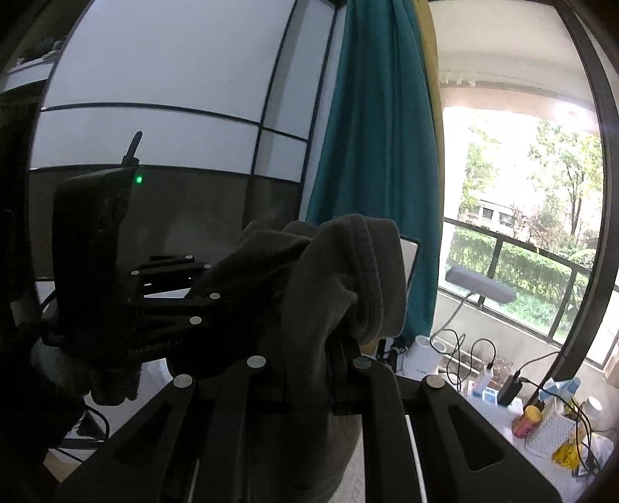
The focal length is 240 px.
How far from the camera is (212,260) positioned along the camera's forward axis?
55.8 centimetres

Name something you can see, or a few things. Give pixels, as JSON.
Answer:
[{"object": "table", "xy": [499, 421]}, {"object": "can", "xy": [526, 421]}, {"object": "white basket", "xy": [551, 433]}]

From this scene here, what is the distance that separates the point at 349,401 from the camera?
0.068 metres

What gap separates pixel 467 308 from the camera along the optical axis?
156.3cm

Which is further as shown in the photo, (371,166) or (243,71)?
(371,166)

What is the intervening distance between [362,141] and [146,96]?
1.857 feet

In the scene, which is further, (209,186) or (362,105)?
(362,105)

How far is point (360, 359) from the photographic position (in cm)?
8.2

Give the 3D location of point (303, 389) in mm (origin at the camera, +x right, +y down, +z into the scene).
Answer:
(-2, 47, 74)

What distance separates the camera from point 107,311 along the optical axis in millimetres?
98

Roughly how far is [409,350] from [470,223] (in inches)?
63.78

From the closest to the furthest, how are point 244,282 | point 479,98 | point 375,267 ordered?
point 375,267
point 244,282
point 479,98

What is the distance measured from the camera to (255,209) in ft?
1.963

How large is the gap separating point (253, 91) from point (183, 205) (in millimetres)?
327

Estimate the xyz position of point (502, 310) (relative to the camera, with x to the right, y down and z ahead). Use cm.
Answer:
(163.0, 45.1, 145.5)

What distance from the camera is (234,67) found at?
1.372 ft

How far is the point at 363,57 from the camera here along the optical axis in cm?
50.9

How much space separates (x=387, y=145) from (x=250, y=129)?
0.348m
